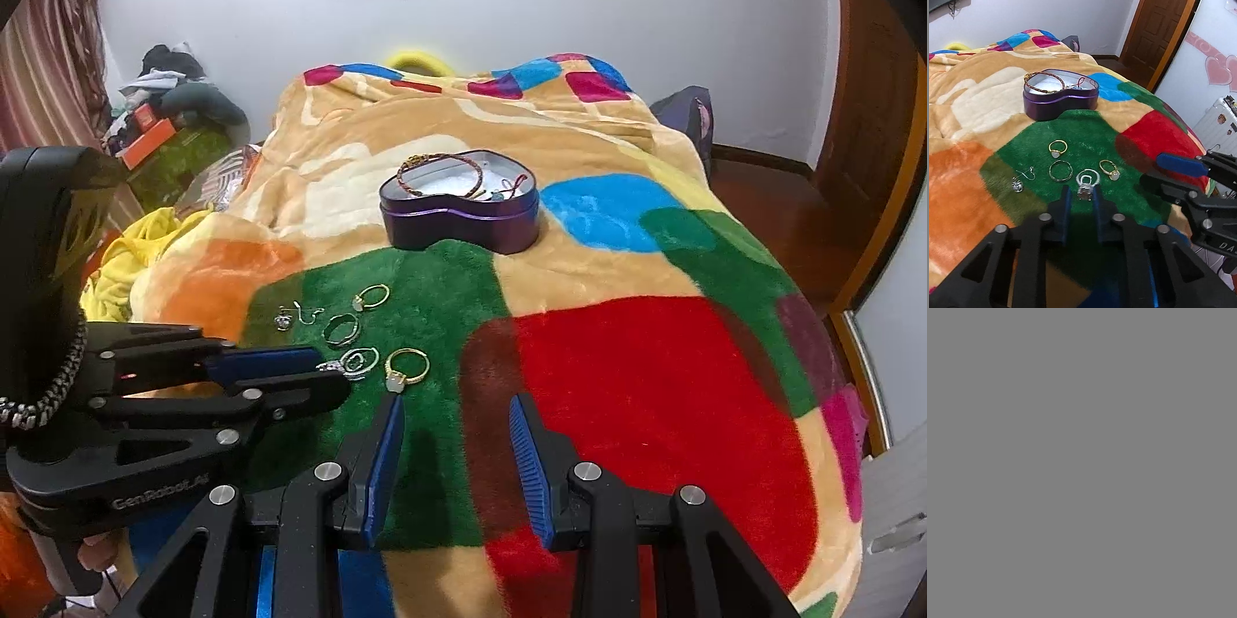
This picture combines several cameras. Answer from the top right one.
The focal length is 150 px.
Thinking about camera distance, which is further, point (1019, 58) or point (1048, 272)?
point (1019, 58)

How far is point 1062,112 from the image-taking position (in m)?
0.177

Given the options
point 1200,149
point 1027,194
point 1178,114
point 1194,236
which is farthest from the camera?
point 1178,114

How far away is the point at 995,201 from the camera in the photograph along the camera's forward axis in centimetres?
9.5

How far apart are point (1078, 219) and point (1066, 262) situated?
0.120 ft

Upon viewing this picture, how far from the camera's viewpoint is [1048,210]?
88mm

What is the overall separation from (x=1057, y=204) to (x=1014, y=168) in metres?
0.061

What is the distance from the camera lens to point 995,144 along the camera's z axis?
140 millimetres

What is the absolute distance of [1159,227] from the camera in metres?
0.066

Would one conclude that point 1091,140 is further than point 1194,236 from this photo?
Yes

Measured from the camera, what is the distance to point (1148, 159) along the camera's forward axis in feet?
0.526

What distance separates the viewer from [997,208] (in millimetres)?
92

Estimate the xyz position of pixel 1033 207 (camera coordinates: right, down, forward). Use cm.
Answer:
(-4.0, 4.2, 10.7)

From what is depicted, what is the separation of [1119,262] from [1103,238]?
0.159 ft

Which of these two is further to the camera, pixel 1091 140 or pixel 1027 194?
pixel 1091 140

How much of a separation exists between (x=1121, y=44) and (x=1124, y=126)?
218.6 centimetres

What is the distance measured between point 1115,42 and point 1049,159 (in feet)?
7.332

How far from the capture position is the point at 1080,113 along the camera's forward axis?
0.176 meters

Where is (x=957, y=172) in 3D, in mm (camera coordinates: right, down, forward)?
(-120, 18, 100)

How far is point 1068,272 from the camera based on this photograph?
0.077 meters

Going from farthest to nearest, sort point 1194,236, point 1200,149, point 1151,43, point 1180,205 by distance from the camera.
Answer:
point 1151,43 > point 1200,149 > point 1180,205 > point 1194,236

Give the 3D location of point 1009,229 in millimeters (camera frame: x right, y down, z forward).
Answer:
(-42, 43, 67)

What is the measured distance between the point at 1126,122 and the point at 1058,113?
87mm
